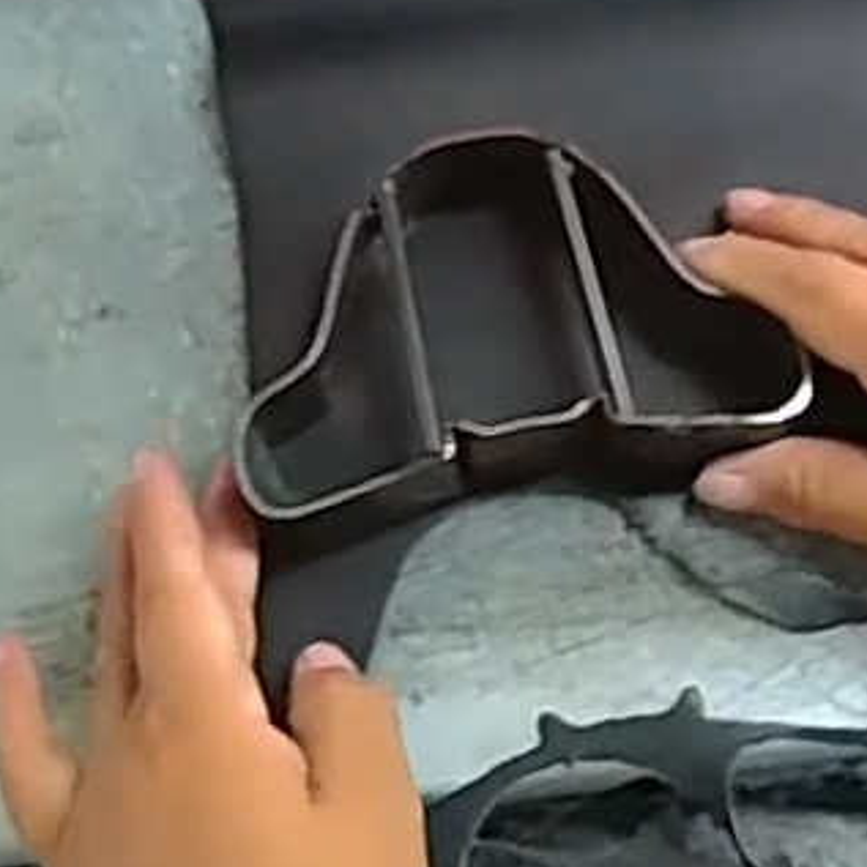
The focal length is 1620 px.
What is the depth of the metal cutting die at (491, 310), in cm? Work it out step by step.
Opposite edges: (230, 456), (804, 347)
Real span ≈ 15.4 cm
Span in pixels = √((804 − 230)² + (456 − 347)²) = 584 px
Distance = focal length × real span / span in pixels = 1620 × 15.4 / 584 = 42.7 cm
